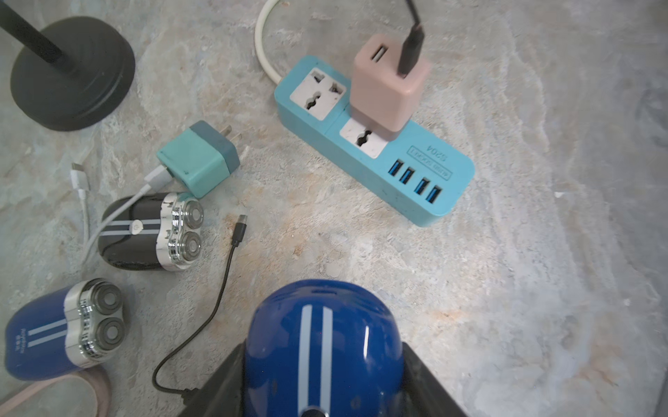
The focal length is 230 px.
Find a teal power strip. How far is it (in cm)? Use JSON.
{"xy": [414, 170], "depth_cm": 16.7}
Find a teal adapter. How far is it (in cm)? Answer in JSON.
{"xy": [200, 158], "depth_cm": 17.4}
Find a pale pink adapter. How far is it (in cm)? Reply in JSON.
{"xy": [386, 94], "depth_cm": 14.4}
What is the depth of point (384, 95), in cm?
14.5
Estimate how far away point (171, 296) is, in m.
0.179
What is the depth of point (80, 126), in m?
0.213
